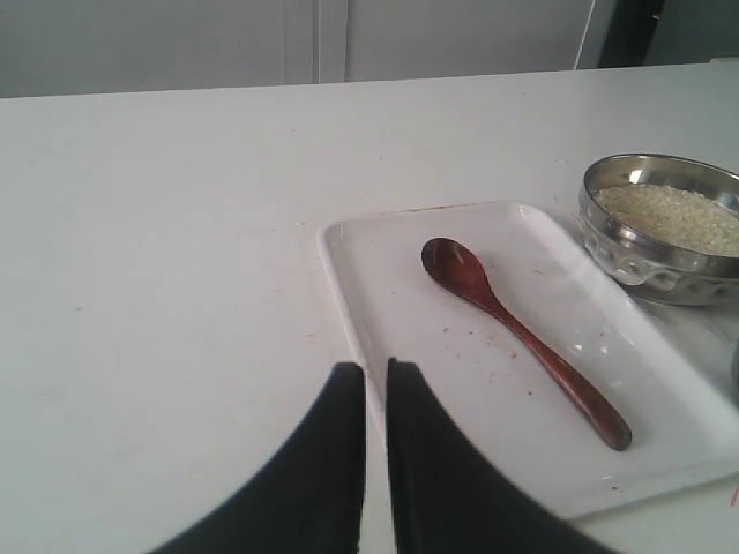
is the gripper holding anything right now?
no, nothing
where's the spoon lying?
in the white tray
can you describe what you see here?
a white tray with a dark brown spoon in it sits on a white tabletop. to its right there's a shiny metal bowl filled with pale grains that look like rice, and part of a dark object shows at the right edge. the dark gripper tips poke in from the bottom, and most of the left side of the table is empty.
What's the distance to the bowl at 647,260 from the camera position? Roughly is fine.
0.42 metres.
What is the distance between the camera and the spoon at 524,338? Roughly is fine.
0.40 metres.
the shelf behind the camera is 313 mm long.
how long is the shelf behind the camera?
the shelf behind the camera is 313 mm long.
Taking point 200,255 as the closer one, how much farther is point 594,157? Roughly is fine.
0.18 metres.
